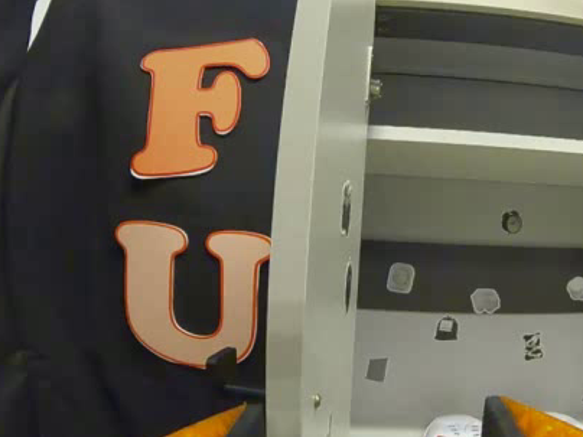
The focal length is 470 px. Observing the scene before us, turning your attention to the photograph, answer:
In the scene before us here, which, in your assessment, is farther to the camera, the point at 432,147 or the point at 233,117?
the point at 233,117

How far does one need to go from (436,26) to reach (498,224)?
1.200 feet

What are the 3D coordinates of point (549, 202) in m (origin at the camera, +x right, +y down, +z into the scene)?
(0.413, -0.026, 0.661)

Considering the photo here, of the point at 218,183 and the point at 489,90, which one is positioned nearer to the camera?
the point at 489,90

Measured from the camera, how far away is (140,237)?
885mm

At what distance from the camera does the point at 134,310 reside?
886 millimetres

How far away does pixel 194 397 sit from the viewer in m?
0.865

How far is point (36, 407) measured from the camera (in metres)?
0.857

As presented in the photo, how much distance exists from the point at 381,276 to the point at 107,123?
0.675 meters

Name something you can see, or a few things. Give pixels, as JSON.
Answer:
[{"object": "shoe cabinet", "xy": [547, 162]}]

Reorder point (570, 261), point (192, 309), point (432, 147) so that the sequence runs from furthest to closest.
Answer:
point (192, 309) → point (570, 261) → point (432, 147)

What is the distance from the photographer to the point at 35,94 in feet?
3.043

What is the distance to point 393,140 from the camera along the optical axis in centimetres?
48.4

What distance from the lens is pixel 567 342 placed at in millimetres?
643

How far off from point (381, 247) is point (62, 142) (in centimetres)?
72.9

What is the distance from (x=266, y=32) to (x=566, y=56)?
63.1cm

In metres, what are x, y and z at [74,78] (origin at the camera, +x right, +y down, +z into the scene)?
(-0.518, -0.353, 0.946)

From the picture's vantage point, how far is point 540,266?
660mm
